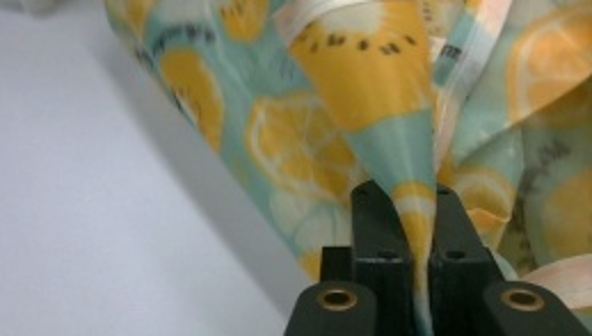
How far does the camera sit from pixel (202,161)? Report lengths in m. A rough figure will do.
The depth is 0.23 meters.
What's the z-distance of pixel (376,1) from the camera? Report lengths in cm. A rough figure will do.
The depth is 10 centimeters.
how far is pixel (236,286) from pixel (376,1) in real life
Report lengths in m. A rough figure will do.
My estimate is 0.13 meters.
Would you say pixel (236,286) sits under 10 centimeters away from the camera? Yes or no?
No
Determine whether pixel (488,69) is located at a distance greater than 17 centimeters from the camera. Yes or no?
No
